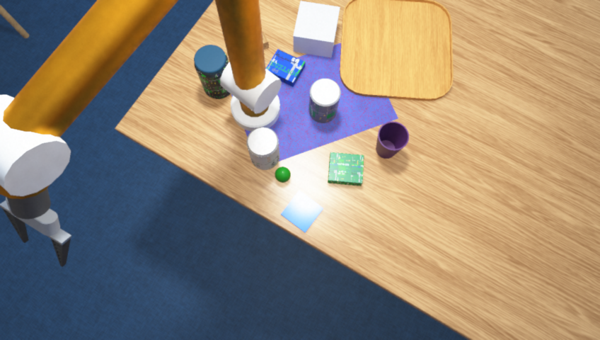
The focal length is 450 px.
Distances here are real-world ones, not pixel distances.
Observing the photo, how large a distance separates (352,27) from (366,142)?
0.341m

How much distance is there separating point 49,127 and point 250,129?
1.942 feet

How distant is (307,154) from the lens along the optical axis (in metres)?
1.151

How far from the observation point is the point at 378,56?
4.046 feet

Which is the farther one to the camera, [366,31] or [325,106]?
[366,31]

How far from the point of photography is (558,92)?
1211 mm

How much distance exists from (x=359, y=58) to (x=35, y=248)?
60.76 inches

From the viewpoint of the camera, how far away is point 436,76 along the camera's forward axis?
1.217 meters

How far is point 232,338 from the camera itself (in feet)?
5.811

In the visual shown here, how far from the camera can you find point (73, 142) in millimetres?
2006

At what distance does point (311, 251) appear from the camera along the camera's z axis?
6.150ft

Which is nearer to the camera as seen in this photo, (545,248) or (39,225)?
(39,225)

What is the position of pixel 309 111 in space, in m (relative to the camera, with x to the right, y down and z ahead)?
(0.025, -0.151, 1.163)

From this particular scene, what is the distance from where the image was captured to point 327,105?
1.073m

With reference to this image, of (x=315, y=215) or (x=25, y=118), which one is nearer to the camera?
(x=25, y=118)

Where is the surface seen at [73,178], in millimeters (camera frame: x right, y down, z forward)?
(-981, 35, 1957)

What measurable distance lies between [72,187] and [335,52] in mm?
1350
